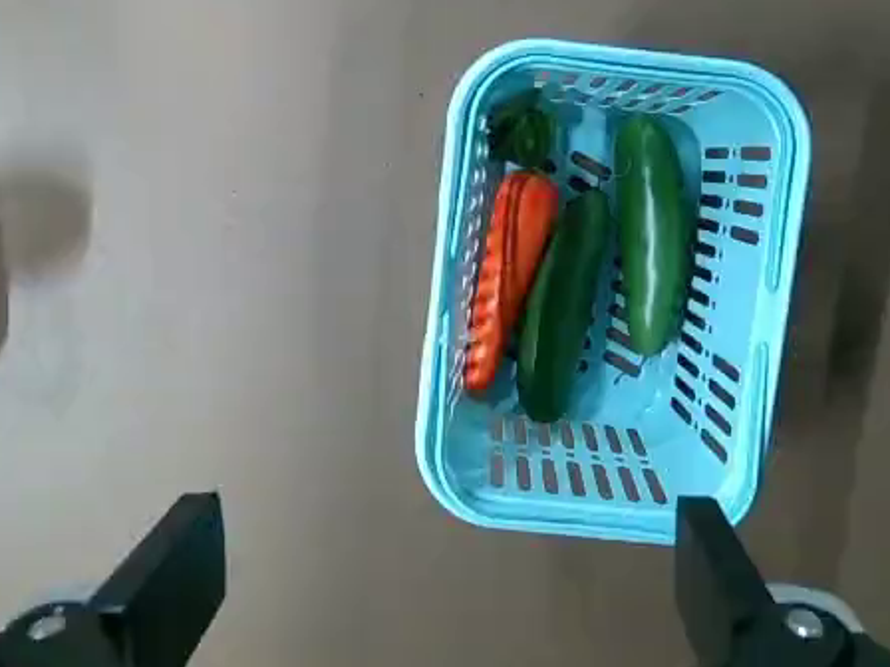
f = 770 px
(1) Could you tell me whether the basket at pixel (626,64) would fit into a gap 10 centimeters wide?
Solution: Nope
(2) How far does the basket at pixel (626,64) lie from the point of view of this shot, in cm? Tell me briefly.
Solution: The basket at pixel (626,64) is at a depth of 41.8 centimeters.
